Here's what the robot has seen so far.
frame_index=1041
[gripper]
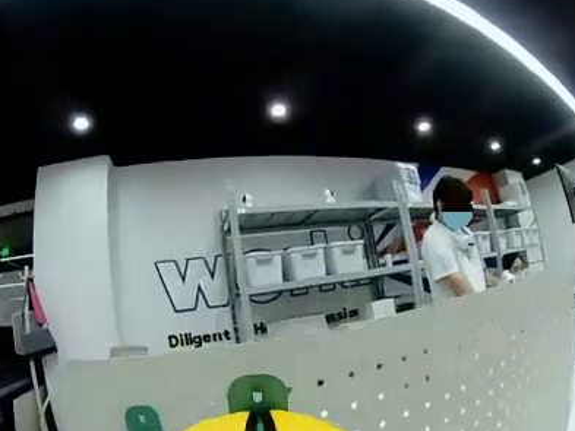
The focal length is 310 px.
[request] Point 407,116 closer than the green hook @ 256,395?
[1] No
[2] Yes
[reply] 1
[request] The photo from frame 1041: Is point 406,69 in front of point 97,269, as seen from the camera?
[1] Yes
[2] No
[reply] 2
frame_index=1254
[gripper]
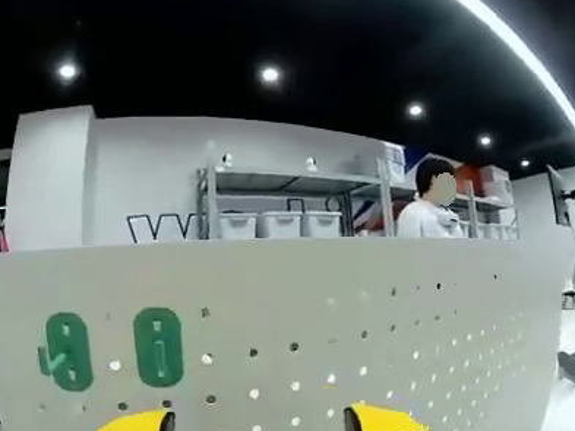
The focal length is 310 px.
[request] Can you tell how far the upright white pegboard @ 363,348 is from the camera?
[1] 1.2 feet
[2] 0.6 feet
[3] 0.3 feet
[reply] 2
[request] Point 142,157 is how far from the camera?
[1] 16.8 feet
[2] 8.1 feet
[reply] 2
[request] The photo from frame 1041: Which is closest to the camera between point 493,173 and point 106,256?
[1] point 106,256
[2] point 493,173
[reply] 1
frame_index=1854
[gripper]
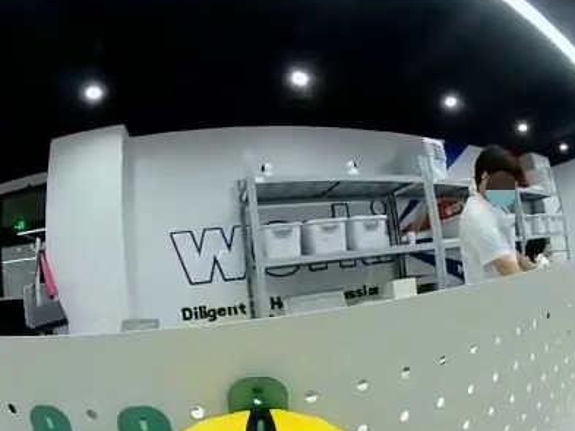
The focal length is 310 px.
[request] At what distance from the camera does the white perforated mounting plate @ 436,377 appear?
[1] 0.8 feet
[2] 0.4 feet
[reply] 2
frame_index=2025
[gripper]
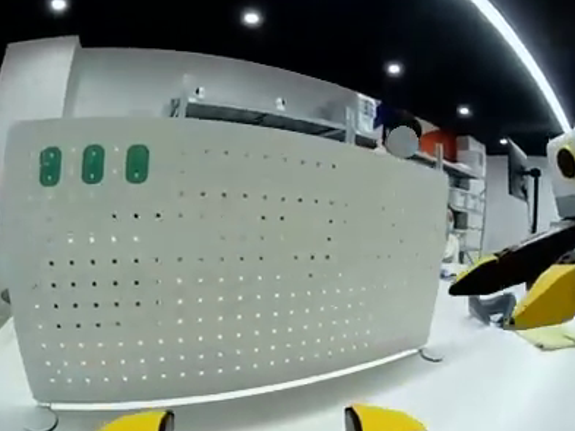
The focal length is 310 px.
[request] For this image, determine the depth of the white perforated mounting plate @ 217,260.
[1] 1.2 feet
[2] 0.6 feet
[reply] 1
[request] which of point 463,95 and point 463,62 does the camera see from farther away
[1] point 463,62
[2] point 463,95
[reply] 2
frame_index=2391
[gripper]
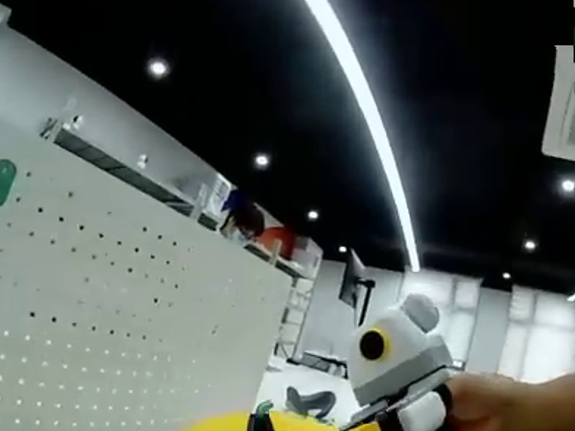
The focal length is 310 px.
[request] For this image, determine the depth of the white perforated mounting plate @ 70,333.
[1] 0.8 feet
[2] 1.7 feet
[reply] 1
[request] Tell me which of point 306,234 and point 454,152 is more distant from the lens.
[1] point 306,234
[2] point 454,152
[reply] 1
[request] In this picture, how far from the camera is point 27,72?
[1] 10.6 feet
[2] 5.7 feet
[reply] 2
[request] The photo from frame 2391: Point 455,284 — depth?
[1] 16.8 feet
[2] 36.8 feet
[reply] 1
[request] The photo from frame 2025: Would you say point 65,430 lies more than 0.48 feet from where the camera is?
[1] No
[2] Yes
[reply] 2
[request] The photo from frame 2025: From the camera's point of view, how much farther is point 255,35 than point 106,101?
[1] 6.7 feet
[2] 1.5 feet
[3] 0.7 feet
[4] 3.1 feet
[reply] 2
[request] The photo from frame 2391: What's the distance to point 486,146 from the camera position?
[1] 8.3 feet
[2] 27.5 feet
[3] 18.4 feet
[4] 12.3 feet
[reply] 1
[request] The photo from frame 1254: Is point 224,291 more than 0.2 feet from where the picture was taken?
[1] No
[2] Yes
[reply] 2
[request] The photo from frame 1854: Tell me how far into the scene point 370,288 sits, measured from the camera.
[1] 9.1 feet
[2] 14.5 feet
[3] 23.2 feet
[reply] 1
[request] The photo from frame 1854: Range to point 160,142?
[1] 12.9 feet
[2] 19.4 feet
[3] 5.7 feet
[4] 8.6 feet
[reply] 4
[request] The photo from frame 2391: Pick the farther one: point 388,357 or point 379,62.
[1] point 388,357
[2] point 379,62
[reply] 2
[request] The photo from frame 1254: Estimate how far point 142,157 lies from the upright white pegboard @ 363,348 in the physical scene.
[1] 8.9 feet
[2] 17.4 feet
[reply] 1
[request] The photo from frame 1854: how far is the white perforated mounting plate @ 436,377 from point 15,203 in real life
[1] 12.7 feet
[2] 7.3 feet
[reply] 1
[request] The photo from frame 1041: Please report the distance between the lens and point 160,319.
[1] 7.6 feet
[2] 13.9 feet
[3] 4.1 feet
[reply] 1
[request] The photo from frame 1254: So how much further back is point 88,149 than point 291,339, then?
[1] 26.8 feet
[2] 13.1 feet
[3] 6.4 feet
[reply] 3
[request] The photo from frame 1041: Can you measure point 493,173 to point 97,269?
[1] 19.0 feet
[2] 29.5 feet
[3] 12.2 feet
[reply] 1
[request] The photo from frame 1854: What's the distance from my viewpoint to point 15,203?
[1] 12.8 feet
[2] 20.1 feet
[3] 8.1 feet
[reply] 3
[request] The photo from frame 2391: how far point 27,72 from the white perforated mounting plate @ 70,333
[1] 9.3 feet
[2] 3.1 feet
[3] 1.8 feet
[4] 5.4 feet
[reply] 1
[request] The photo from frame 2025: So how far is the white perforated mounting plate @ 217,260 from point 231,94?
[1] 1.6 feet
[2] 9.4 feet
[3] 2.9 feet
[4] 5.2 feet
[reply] 2
